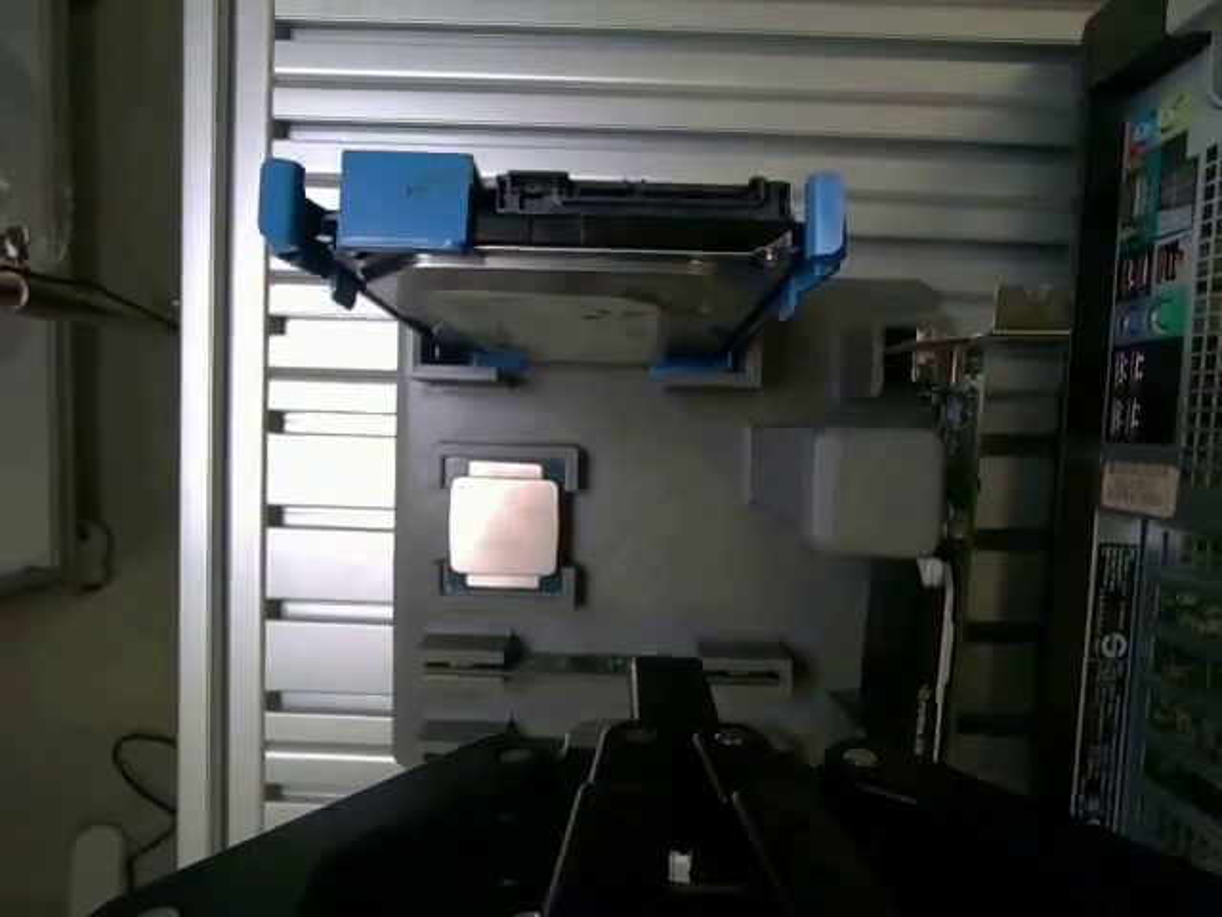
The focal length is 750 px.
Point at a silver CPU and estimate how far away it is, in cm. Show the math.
Location: (506, 528)
Endpoints: (504, 463), (504, 587)
Size in the image = 587 - 463 = 124 px
True size: about 4.9 cm
Distance from the camera = focal length * true size / size in the image = 750 * 4.9 / 124 = 29.6 cm
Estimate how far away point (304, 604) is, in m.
0.320
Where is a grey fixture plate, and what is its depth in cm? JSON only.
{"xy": [667, 516], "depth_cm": 30.4}
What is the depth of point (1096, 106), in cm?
28.2
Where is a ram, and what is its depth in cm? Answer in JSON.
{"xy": [598, 665], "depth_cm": 30.7}
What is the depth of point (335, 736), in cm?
32.0
